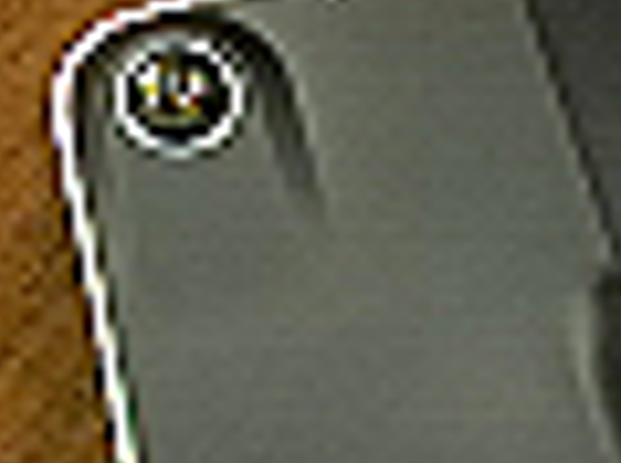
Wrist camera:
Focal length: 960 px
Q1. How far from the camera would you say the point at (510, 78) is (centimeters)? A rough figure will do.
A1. About 46 cm

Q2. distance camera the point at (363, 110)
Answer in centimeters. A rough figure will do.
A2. About 46 cm

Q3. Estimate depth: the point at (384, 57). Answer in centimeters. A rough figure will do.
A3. About 46 cm

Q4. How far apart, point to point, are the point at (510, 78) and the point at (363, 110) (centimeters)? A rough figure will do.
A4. About 7 cm

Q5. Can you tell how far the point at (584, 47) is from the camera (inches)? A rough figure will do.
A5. About 19 in

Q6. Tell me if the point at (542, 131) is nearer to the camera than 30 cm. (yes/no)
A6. No

